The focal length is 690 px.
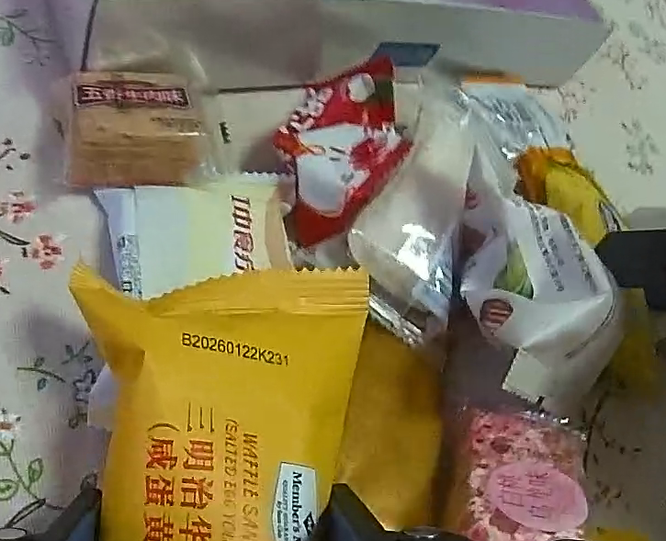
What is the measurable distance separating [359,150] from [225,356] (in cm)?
10.6

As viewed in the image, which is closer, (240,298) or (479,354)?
(240,298)

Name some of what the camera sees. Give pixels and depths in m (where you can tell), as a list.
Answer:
- waffle packet (229,431): 0.122 m
- red wrapper (344,155): 0.213 m
- box (339,31): 0.237 m
- pink packet (518,467)

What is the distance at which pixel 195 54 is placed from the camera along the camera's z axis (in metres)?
0.217

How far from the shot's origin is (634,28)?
0.377 m

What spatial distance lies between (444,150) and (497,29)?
8.1 centimetres

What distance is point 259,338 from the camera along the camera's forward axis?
0.440 ft

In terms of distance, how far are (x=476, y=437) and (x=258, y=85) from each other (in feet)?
0.464

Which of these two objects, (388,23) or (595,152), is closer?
(388,23)

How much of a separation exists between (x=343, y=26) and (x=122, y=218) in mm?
109

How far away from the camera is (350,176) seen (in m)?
0.211

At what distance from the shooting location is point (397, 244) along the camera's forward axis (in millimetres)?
199

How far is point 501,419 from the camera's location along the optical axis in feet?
0.602

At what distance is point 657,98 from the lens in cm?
34.6

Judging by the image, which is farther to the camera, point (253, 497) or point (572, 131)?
point (572, 131)

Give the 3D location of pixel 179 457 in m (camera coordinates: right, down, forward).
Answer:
(-0.027, 0.033, 0.116)

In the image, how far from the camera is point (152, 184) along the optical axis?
197 mm

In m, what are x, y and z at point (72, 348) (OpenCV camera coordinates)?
(-0.066, 0.019, 0.165)
